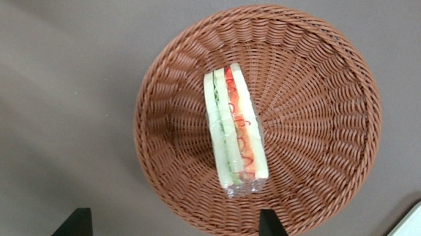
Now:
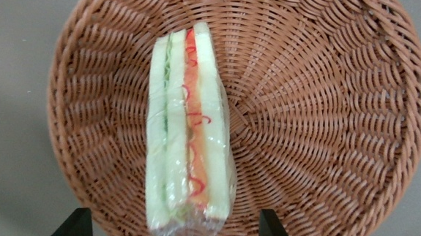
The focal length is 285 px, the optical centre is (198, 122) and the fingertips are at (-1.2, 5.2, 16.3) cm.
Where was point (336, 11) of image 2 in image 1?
[318, 52]
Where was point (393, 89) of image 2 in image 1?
[358, 98]
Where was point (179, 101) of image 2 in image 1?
[228, 113]
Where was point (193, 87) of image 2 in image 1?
[237, 104]
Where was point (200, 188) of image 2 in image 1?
[250, 162]
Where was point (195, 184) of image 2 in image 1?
[247, 160]
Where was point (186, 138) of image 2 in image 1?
[236, 135]
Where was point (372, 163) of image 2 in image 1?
[351, 148]
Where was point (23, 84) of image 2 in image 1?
[103, 110]
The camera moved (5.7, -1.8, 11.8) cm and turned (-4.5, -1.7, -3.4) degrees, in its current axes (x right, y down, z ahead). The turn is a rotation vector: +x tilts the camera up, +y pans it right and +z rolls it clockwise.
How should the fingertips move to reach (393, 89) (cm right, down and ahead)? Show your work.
Same point in image 1: (358, 98)
Lens distortion: small
Without the rotation = (358, 98) rotated by (4.5, 1.7, 3.4) degrees = (373, 85)
Disparity in x = 373 - 393 = -20 px
Pixels from centre = 373 - 198 = 175 px
Depth = (focal length * move right - pixels from centre * move ahead) / disparity = (285 * 5.7 - 175 * 11.8) / (-20) = (1624.5 - 2065) / (-20) = -440.5 / (-20) = 22.0 cm
Right of the camera ~ 15.2 cm
Down from the camera ~ -2.6 cm
Offset = (right, down, depth) - fingertips = (15.2, -2.6, 22.0) - (-1.2, 5.2, 16.3) = (16.4, -7.8, 5.7) cm
Is that point where the fingertips would close? no
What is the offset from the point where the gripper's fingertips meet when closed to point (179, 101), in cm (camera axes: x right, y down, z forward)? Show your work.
Same point in image 1: (228, 113)
Lens distortion: small
Without the rotation = (228, 113) rotated by (4.5, 1.7, 3.4) degrees = (238, 92)
Disparity in x = 238 - 179 = 59 px
Pixels from centre = 238 - 198 = 40 px
Depth = (focal length * move right - pixels from centre * move ahead) / disparity = (285 * 5.7 - 40 * 11.8) / 59 = (1624.5 - 472) / 59 = 1152.5 / 59 = 19.5 cm
Right of the camera = (x - centre x) * depth / focal length = (179 - 198) * 19.5 / 285 = -1.3 cm
Down from the camera = (y - centre y) * depth / focal length = (101 - 122) * 19.5 / 285 = -1.4 cm
Offset = (right, down, depth) - fingertips = (-1.3, -1.4, 19.5) - (-1.2, 5.2, 16.3) = (-0.1, -6.6, 3.2) cm
Is that point where the fingertips would close? no
